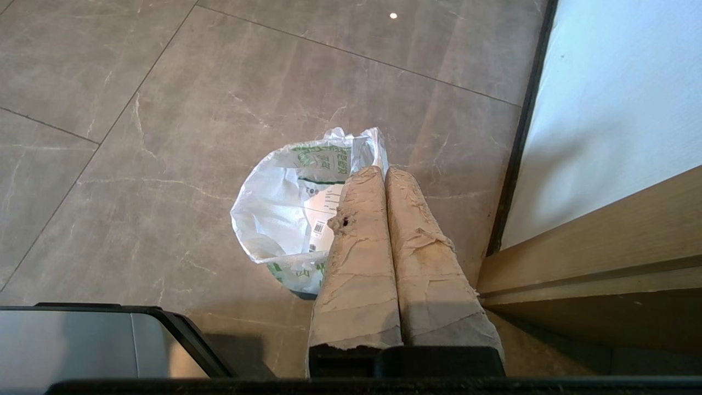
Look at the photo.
> Which is nearer in depth, the surface at x=661, y=320 or the bag at x=279, y=209?
surface at x=661, y=320
> Which one's nearer, the surface at x=610, y=357 or the surface at x=80, y=368?
surface at x=80, y=368
> Is the surface at x=262, y=315 set back farther from the camera than the surface at x=168, y=58? True or false?
false
> depth from camera for the surface at x=458, y=181
[millimetres] Leave out the unit.
735
> I want to know how far the surface at x=270, y=278 is from the camera. [millimetres] Leave out the unit.
659
